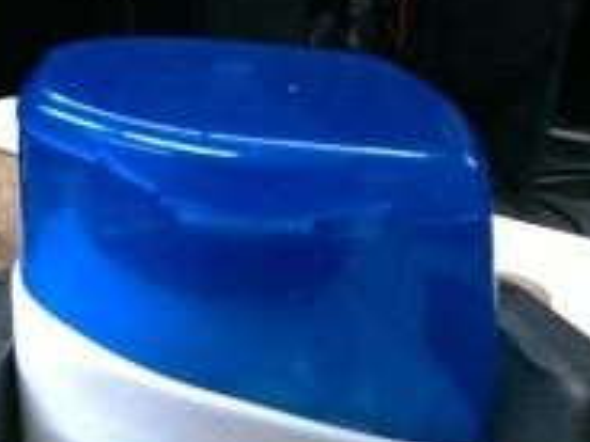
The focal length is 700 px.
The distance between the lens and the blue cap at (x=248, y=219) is 2.4 inches.
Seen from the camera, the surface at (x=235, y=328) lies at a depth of 2.5 inches.
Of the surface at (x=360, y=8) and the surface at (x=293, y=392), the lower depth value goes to the surface at (x=293, y=392).
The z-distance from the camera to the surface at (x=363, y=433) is 2.8 inches.
